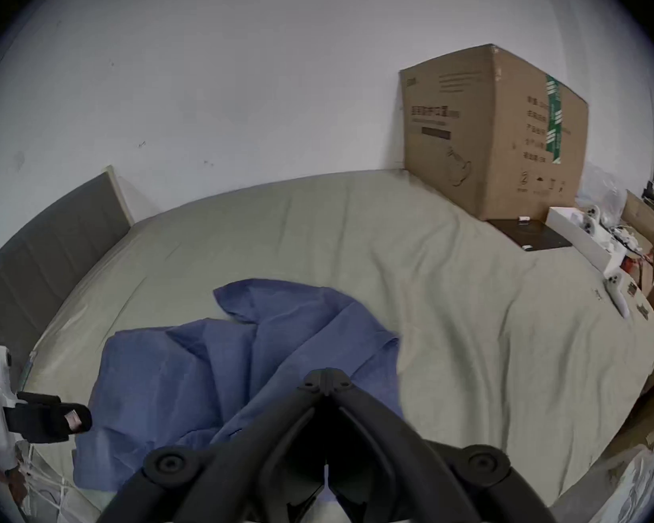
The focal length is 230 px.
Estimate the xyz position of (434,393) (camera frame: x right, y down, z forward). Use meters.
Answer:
(0.124, 0.148, 0.210)

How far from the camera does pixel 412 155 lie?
91.3 centimetres

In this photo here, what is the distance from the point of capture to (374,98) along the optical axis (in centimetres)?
84.6

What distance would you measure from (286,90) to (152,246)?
2.701ft

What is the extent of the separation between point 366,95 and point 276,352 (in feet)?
3.495

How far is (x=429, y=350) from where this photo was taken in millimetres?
256

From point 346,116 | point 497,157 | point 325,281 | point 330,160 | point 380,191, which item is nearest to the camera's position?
point 325,281

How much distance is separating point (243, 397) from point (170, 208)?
118.3cm

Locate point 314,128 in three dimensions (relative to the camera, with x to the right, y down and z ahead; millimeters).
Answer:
(-52, -598, 910)

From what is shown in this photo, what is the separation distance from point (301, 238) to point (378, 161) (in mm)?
730

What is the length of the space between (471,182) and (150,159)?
1378mm

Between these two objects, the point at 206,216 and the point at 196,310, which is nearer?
the point at 196,310

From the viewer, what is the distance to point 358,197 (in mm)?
707

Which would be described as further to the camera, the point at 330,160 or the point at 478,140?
the point at 330,160

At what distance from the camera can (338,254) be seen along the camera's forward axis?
0.454 meters

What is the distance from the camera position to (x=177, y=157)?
0.880 metres

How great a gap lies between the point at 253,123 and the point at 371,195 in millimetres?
635

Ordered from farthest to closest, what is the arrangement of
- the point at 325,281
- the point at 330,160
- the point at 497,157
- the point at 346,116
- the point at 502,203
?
the point at 330,160 > the point at 346,116 > the point at 502,203 > the point at 497,157 > the point at 325,281

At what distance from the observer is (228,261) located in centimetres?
48.3

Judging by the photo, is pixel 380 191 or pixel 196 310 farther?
pixel 380 191

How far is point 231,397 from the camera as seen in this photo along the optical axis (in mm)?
211

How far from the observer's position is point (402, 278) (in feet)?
1.231

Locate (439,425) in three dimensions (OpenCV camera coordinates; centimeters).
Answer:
(12.1, 17.1, 17.8)
